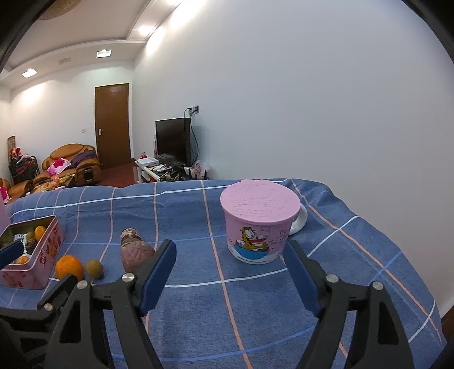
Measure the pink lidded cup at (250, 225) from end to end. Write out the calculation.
Actual size ≈ 12.2 cm
Edges: (236, 258), (269, 181)
Apparent size = sqrt((269 - 236)^2 + (258 - 181)^2) = 84 px
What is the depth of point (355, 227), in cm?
19.2
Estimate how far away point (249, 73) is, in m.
0.954
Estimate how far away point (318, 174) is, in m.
0.819
